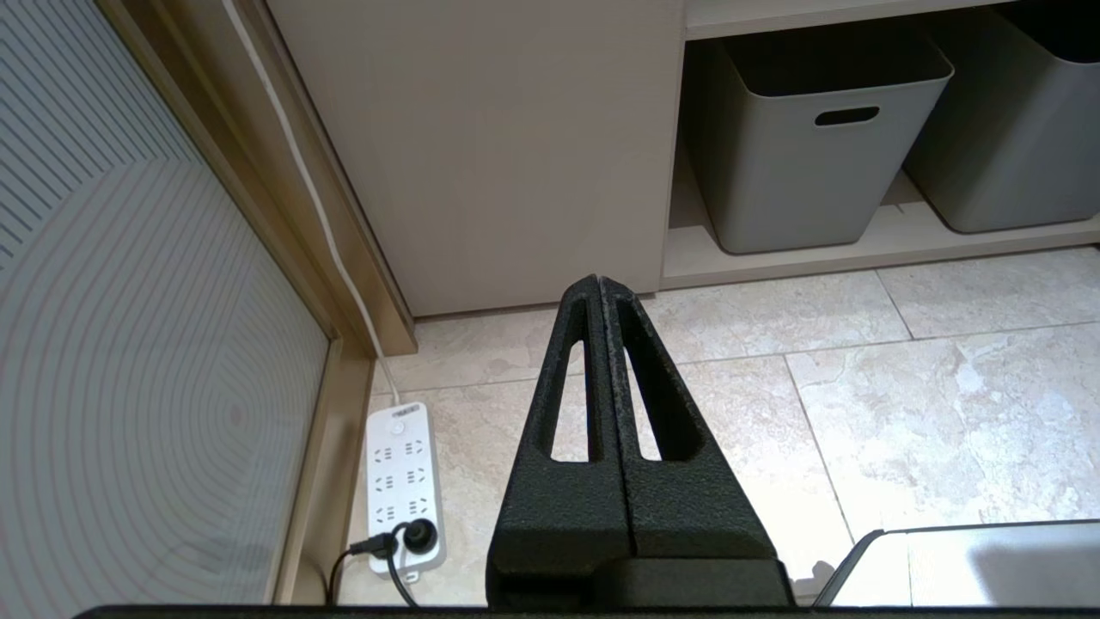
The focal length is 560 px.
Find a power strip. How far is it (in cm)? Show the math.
Position in the image: (402, 475)
Endpoints: (393, 407), (411, 582)
Apparent size = √((411 − 393)² + (582 − 407)²) = 176 px
Actual size ≈ 24.2 cm
Depth = focal length × actual size ÷ apparent size = 560 × 24.2 ÷ 176 = 77.0 cm
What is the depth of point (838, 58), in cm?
91.3
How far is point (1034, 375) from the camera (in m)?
0.800
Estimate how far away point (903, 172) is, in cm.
102.0
